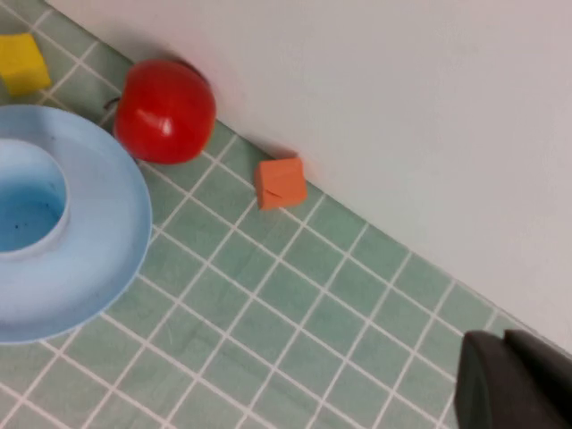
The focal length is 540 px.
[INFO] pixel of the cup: (22, 209)
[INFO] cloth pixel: not in the image
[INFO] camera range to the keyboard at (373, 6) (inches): not visible
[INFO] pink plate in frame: N
